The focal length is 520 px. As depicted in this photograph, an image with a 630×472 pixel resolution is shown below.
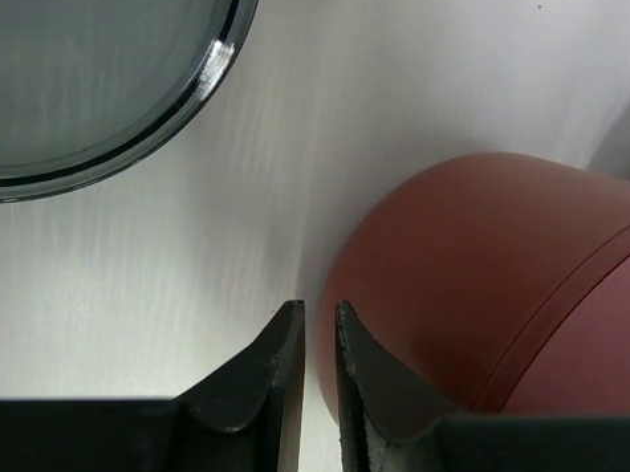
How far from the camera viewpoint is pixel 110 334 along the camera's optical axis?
0.17m

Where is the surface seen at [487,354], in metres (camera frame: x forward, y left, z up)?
(0.126, -0.042, -0.029)

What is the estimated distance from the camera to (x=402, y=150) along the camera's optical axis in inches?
8.04

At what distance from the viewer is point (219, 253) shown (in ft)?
0.60

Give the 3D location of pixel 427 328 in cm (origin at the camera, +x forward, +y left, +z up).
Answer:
(14.7, -3.2, -2.6)

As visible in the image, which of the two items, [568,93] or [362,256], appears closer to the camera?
[362,256]

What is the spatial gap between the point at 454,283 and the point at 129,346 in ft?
0.36

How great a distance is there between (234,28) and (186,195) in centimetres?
5.5

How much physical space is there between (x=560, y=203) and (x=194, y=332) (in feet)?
0.42

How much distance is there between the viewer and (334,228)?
20.1 cm

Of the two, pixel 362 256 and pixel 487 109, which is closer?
pixel 362 256

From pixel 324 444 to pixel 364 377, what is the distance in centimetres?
16.8

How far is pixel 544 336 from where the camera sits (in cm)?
11.8

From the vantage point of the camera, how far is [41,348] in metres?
0.16

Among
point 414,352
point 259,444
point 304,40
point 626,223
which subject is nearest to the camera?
point 259,444

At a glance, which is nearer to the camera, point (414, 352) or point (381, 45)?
point (414, 352)

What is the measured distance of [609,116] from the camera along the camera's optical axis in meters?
0.26

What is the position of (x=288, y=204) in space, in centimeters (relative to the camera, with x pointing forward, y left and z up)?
(18.9, 1.0, 1.1)

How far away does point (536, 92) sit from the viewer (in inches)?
8.94

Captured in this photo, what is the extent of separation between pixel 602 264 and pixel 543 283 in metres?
0.01

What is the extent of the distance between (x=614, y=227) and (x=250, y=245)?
0.375 feet

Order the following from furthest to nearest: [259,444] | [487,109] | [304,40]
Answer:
[487,109], [304,40], [259,444]

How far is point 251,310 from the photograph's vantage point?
0.645 ft
